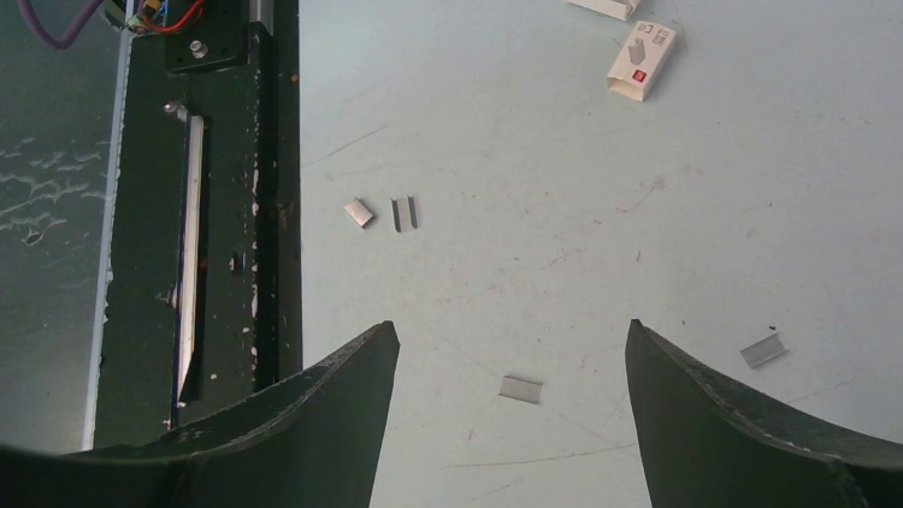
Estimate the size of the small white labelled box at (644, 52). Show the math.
True size ≈ 5.8 cm
Edges: (622, 94), (660, 24)
Size in the image = sqrt((660 - 622)^2 + (94 - 24)^2) = 80 px
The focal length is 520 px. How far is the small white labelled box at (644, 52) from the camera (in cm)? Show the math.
Distance from the camera = focal length * true size / size in the image = 520 * 5.8 / 80 = 37.7 cm
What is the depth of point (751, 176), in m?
0.364
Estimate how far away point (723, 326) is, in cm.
33.9
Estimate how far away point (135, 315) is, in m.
0.381
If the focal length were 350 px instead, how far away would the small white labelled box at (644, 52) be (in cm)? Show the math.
Distance from the camera = focal length * true size / size in the image = 350 * 5.8 / 80 = 25.4 cm
